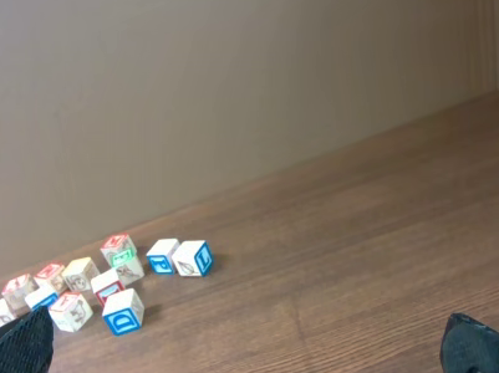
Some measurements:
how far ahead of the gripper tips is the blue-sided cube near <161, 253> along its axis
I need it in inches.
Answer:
About 12.9in, forward only.
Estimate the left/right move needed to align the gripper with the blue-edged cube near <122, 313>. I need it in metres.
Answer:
Close to 0.126m to the left.
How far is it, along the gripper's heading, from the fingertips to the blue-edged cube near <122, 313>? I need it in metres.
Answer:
The blue-edged cube near <122, 313>: 0.239m.
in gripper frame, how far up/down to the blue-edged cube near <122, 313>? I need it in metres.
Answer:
The gripper should go 0.214m down.
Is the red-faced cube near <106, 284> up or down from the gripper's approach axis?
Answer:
In gripper coordinates, the vertical direction toward the red-faced cube near <106, 284> is down.
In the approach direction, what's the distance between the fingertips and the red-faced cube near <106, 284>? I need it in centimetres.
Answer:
29.1cm.
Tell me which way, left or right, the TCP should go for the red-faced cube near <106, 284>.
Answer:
Should be left.
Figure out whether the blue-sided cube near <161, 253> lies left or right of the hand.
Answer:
Looks like left.
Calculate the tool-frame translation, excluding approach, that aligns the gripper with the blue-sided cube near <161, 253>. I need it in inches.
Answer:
The gripper should go 4.1in to the left and 7.9in down.
